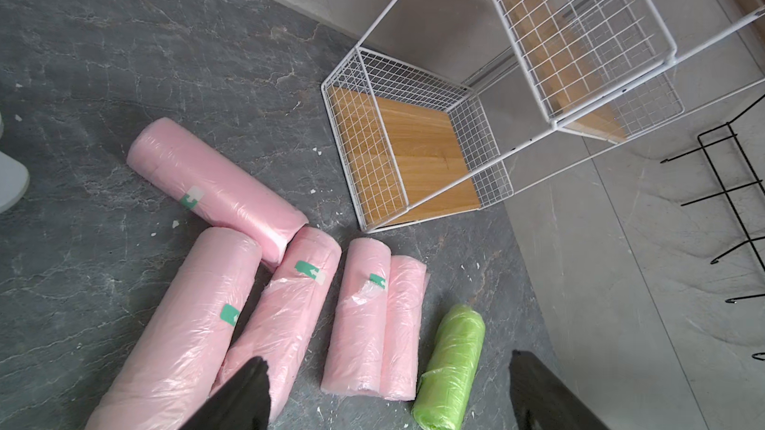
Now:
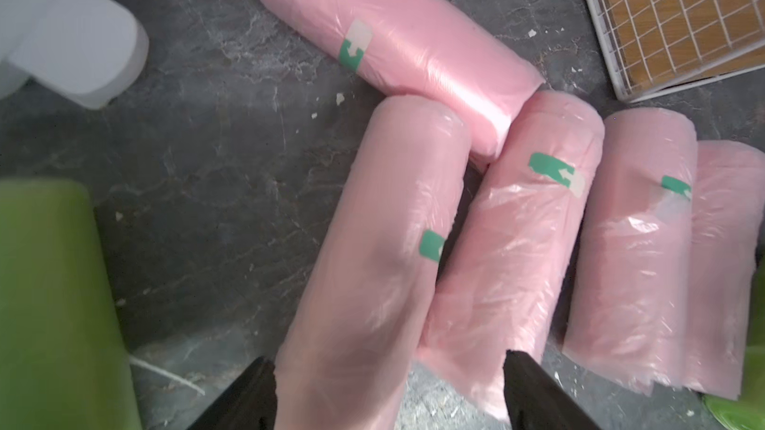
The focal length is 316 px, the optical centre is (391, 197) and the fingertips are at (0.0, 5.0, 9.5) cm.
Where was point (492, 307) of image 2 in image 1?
[264, 349]
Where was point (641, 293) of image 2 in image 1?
[357, 339]
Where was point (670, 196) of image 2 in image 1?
[369, 283]
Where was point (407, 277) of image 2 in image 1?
[210, 332]
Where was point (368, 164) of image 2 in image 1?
[191, 266]
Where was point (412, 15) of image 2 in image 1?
[231, 184]
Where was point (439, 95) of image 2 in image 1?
[243, 227]
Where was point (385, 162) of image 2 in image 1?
[203, 265]
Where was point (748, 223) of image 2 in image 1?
[415, 298]
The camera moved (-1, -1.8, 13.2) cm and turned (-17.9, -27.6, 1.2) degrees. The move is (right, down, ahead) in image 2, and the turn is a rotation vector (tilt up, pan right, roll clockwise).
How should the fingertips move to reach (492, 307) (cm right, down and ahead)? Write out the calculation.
In image 1: (264, 349)
Lens distortion: small, but non-square pixels can throw off triangulation
Estimated depth ≈ 13.0 cm
Right of the camera ≈ 4.1 cm
Down from the camera ≈ 4.2 cm
Offset = (right, down, depth) - fingertips = (4.1, 4.2, 13.0) - (0.0, 5.0, 9.5) = (4.1, -0.8, 3.5) cm
If I closed now, would that point be between the fingertips? no
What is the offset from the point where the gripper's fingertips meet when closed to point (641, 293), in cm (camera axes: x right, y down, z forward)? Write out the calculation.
In image 1: (357, 339)
Lens distortion: small
Corrected for the turn = (357, 339) rotated by (17.9, 27.6, -1.2) degrees = (515, 235)
Disparity in x = 515 - 641 = -126 px
Pixels from centre = 515 - 391 = 124 px
Depth = (focal length * move right - pixels from centre * move ahead) / disparity = (316 * (-1) - 124 * 13.2) / (-126) = (-316 - 1636.8) / (-126) = -1952.8 / (-126) = 15.5 cm
Right of the camera ≈ 12.3 cm
Down from the camera ≈ 4.5 cm
Offset = (right, down, depth) - fingertips = (12.3, 4.5, 15.5) - (0.0, 5.0, 9.5) = (12.3, -0.5, 6.0) cm
If I closed now, would that point be between the fingertips? no
